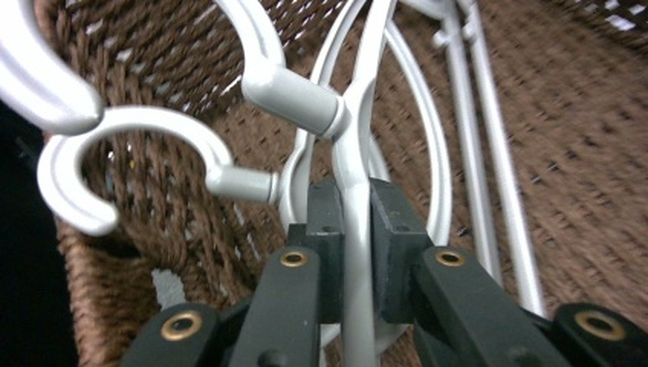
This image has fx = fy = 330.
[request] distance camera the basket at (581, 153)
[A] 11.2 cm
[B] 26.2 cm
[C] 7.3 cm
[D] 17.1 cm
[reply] D
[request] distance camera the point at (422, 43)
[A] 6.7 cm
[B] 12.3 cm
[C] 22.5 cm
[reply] C
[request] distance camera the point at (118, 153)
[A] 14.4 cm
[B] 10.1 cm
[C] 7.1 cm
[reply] A
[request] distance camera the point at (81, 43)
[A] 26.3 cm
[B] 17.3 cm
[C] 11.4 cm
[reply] B
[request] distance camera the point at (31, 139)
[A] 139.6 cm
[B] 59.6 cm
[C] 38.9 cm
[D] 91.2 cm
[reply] D
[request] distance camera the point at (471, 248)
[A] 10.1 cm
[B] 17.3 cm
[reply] B
